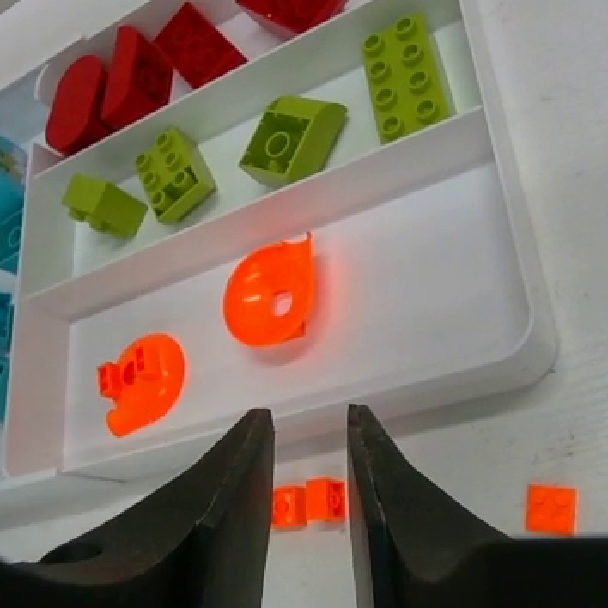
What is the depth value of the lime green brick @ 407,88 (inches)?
The camera is separated from the lime green brick @ 407,88 by 11.5 inches.
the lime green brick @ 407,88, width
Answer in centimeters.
The true width of the lime green brick @ 407,88 is 3.2 centimeters.
